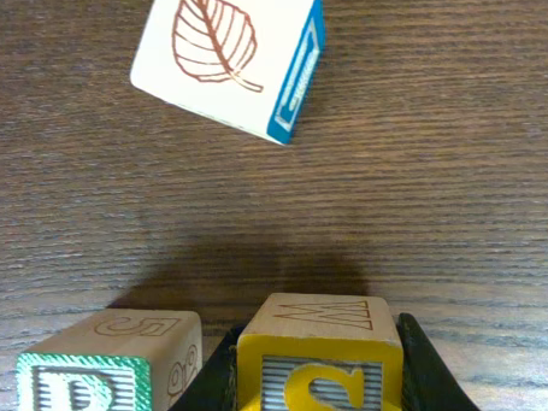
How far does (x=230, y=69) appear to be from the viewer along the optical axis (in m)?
0.078

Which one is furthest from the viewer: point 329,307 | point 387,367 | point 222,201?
point 222,201

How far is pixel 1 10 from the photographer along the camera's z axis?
0.401ft

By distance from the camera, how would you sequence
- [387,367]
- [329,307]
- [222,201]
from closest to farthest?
1. [387,367]
2. [329,307]
3. [222,201]

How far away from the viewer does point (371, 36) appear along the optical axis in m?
0.104

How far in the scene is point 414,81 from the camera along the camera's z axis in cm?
10.2

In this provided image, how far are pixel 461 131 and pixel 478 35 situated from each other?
26 millimetres

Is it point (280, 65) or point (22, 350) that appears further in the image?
point (22, 350)

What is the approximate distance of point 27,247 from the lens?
124mm

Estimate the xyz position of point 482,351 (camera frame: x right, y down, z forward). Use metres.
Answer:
(0.057, 0.040, 0.102)

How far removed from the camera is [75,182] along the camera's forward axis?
4.75 inches

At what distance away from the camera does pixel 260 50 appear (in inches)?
3.04

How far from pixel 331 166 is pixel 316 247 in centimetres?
2.3

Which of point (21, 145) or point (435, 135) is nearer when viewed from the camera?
point (435, 135)

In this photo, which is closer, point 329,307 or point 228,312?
point 329,307

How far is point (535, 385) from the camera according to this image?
0.327ft

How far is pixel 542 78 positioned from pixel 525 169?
0.024m

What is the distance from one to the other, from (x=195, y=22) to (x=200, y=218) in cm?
5.3

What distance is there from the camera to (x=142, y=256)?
0.118m

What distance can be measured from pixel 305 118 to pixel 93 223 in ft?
0.226

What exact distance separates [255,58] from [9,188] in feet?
0.301

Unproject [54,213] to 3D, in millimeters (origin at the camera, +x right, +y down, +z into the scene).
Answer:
(-64, 2, 122)

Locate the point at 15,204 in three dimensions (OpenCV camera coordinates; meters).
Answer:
(-0.077, 0.000, 0.124)
